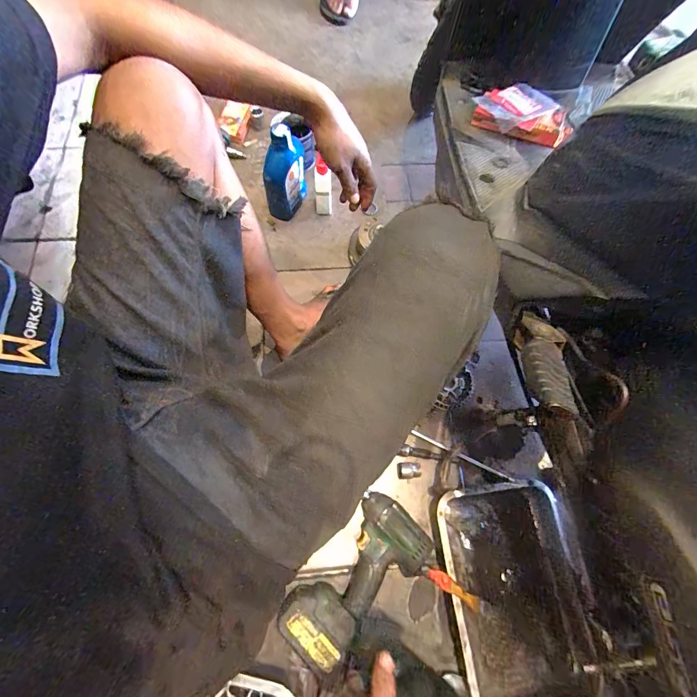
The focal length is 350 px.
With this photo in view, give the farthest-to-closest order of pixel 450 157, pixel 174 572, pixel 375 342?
1. pixel 450 157
2. pixel 174 572
3. pixel 375 342

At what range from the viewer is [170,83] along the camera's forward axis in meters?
0.343

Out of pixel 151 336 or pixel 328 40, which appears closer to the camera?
pixel 151 336

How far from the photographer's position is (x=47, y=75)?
11.01 inches

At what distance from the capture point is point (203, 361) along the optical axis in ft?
1.356

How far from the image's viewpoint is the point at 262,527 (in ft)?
0.955

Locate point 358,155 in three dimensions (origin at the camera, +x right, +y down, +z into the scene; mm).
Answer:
(13, -266, 490)

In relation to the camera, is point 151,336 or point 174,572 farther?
point 151,336

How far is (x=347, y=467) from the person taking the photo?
0.274 meters

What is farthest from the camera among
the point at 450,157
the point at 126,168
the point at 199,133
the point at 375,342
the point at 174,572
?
the point at 450,157

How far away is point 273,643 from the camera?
570mm

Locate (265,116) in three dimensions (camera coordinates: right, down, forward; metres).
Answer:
(-0.223, -0.623, 0.954)

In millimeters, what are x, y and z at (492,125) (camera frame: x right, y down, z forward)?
(227, -352, 560)

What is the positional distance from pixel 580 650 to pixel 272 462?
657 mm

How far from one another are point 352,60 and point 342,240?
0.847 metres

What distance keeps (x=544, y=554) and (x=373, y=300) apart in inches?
24.55

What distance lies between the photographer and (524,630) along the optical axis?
594 mm

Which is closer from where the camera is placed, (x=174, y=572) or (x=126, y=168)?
(x=174, y=572)

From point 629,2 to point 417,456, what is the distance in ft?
2.558

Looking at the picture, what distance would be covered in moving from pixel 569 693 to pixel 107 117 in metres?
0.952

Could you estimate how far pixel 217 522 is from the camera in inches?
11.38

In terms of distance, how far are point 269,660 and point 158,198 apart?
26.37 inches

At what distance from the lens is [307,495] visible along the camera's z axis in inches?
11.03
